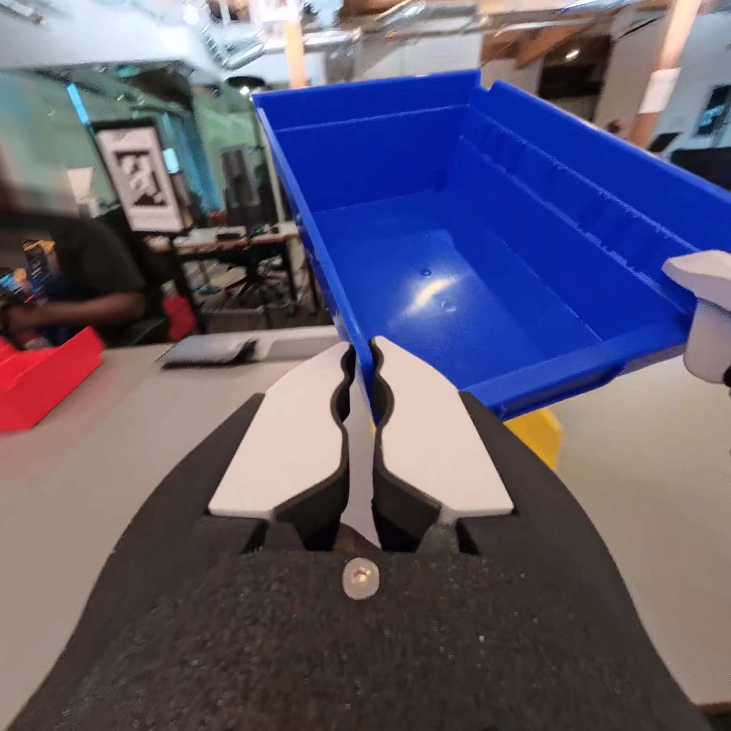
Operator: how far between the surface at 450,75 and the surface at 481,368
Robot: 27.6 cm
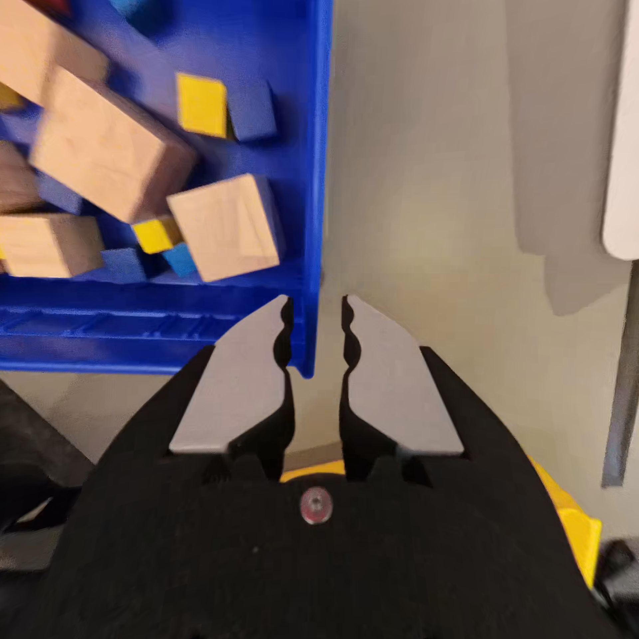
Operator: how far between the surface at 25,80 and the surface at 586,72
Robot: 31.6 cm
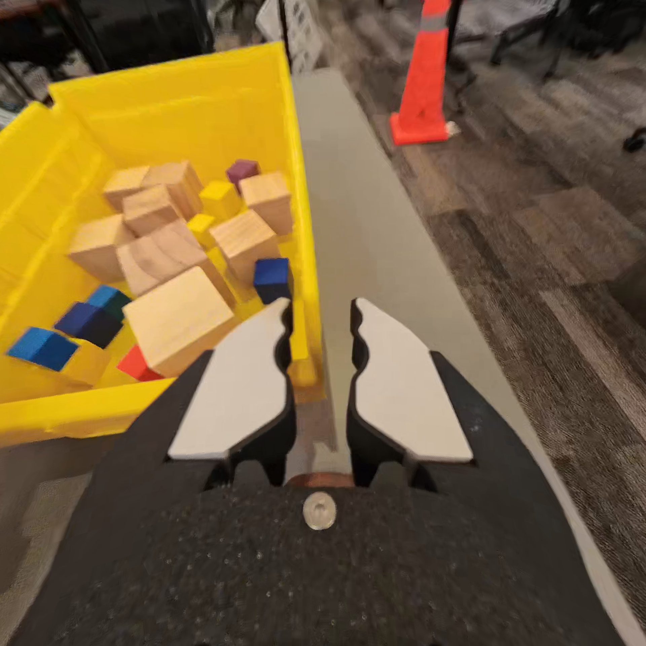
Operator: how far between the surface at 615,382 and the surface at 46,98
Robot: 424.4 cm
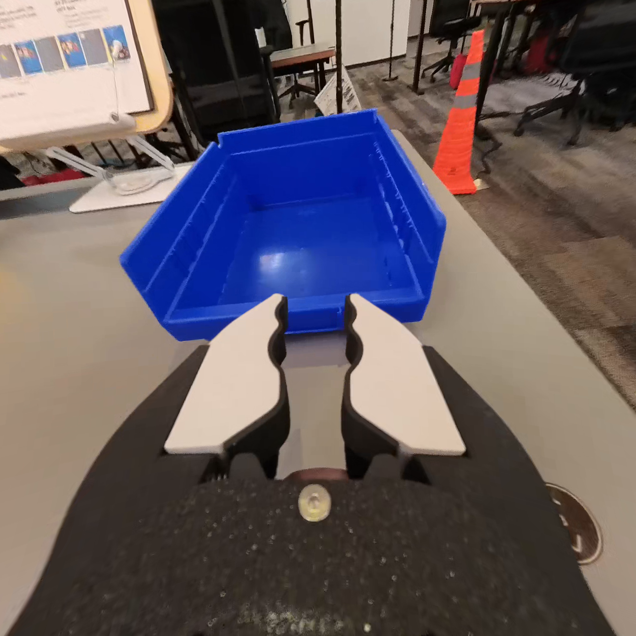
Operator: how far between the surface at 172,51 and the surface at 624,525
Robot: 201.0 cm
